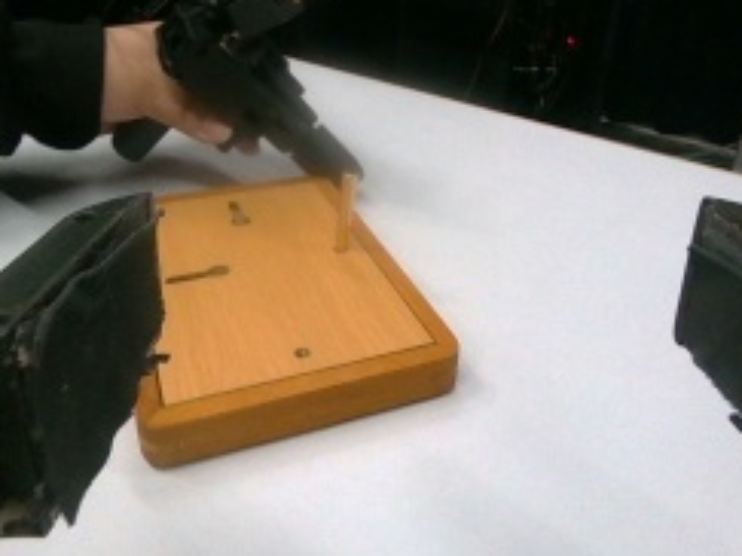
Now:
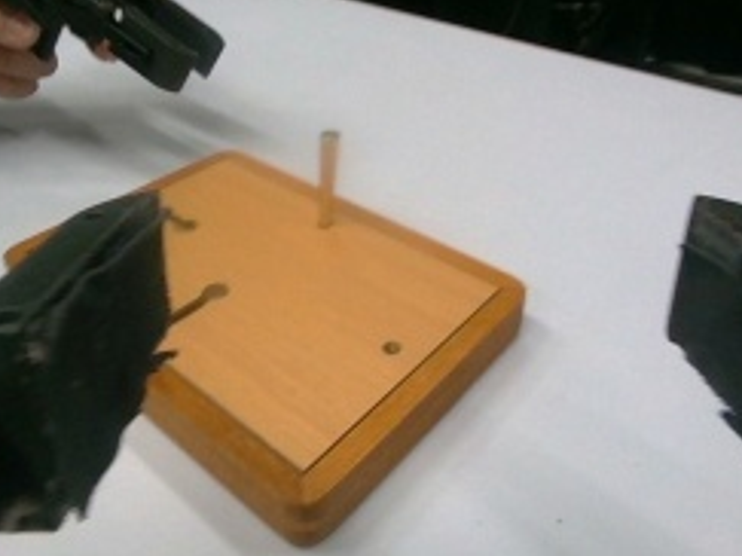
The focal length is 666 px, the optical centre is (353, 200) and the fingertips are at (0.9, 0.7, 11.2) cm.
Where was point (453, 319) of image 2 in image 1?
[370, 350]
